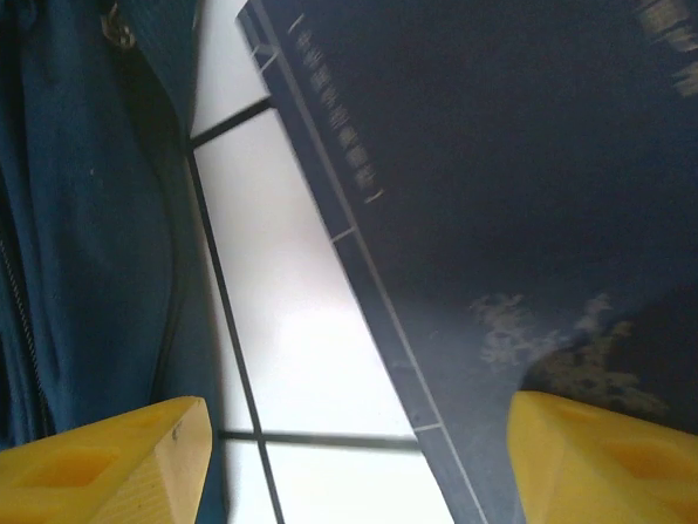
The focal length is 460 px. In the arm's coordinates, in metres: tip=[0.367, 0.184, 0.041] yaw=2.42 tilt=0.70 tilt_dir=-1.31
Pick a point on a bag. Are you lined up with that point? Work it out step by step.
Bag: at (91, 319)
Going straight down, the gripper lands at: (403, 387)
Gap right in the image ≈ -0.078 m
Gap up in the image ≈ 0.013 m
Image right, in the arm's axes = (cos(yaw), sin(yaw)) = (cos(2.42), sin(2.42)) = (-0.751, 0.661)
Image up, in the arm's axes = (-sin(yaw), cos(yaw)) = (-0.661, -0.751)
Move = gap right × image right + gap up × image up = -0.078 × (-0.751, 0.661) + 0.013 × (-0.661, -0.751) = (0.050, -0.061) m
Target = tip + move = (0.367, 0.184) + (0.050, -0.061) = (0.417, 0.123) m
Distance to move = √(0.050² + (-0.061)²) = 0.079 m
Lined up (within 0.02 m)? 0.079 ≥ 0.02, so no
